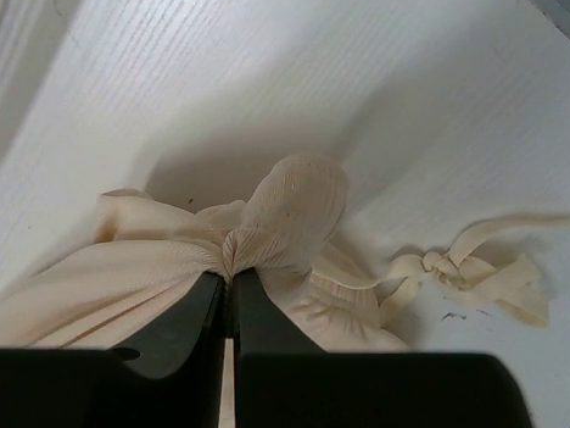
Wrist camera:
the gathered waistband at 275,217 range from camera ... 6 inches
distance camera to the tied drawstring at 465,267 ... 11 inches
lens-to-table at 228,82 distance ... 10 inches
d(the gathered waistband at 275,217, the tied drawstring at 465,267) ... 7 inches
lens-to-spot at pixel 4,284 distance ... 13 inches
